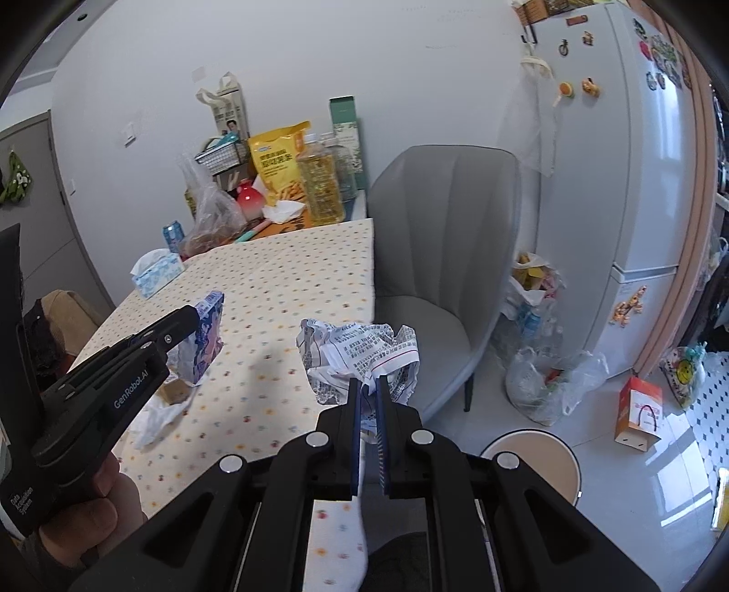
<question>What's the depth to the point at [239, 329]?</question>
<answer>The distance from the camera to the point at [239, 329] is 0.371m.</answer>
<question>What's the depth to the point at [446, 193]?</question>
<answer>The distance from the camera to the point at [446, 193] is 0.683m.</answer>
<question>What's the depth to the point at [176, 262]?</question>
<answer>The distance from the camera to the point at [176, 262] is 0.582m.</answer>
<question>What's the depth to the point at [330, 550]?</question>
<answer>The distance from the camera to the point at [330, 550] is 0.149m.</answer>
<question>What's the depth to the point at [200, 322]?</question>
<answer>The distance from the camera to the point at [200, 322] is 0.180m.</answer>
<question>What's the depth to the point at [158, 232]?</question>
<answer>The distance from the camera to the point at [158, 232] is 1.091m.</answer>
